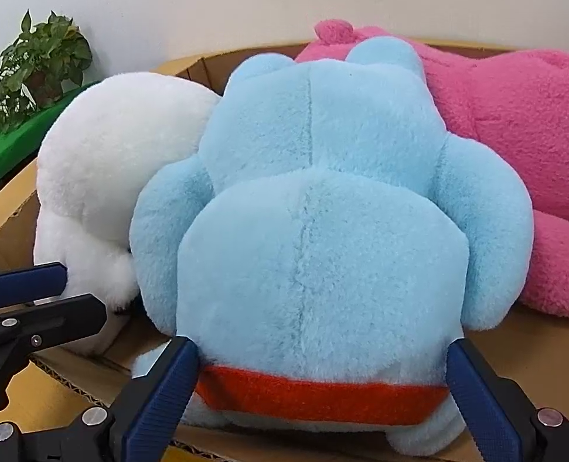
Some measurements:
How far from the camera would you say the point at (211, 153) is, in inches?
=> Depth: 6.2 inches.
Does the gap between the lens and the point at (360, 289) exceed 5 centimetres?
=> Yes
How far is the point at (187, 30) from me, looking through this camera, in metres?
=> Around 0.875 metres.
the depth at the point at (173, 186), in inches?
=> I'd say 6.2 inches.
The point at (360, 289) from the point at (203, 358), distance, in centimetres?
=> I get 5.8 centimetres.
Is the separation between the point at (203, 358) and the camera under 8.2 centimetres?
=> No
